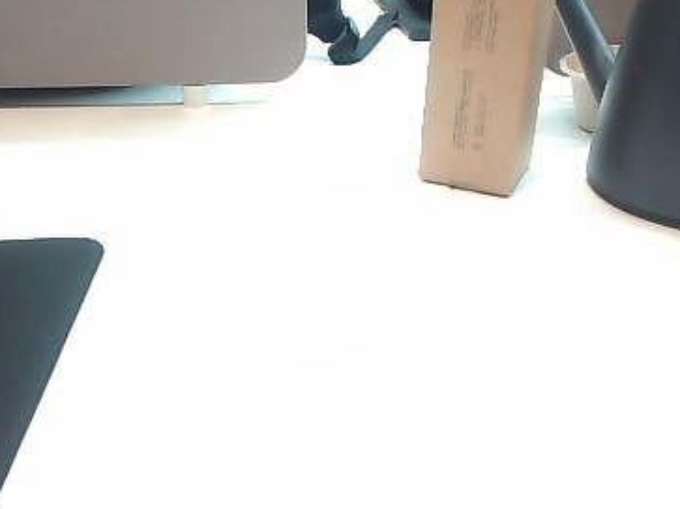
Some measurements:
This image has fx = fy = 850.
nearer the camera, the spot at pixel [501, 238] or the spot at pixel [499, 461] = the spot at pixel [499, 461]
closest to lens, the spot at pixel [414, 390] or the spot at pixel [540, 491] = the spot at pixel [540, 491]
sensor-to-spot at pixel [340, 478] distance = 34.1 centimeters
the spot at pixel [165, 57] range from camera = 73.3 centimeters
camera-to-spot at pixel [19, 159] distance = 64.3 centimeters
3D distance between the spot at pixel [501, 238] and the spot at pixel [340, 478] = 23.5 centimeters
